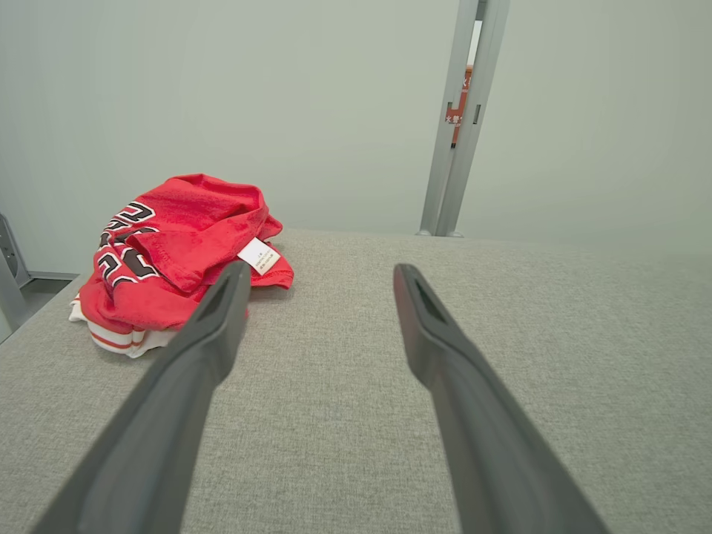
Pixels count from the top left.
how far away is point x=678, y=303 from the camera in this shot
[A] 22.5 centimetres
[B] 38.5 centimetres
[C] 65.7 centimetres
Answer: [B] 38.5 centimetres
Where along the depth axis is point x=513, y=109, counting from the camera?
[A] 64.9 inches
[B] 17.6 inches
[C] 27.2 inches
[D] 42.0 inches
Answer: [C] 27.2 inches
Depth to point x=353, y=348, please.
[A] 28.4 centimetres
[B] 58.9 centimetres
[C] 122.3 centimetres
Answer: [A] 28.4 centimetres
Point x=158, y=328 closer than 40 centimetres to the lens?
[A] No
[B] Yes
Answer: [B] Yes
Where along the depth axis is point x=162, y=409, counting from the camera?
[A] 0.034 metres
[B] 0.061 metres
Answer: [B] 0.061 metres
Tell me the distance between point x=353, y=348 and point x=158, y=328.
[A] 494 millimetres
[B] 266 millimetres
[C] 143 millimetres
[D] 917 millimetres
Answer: [C] 143 millimetres
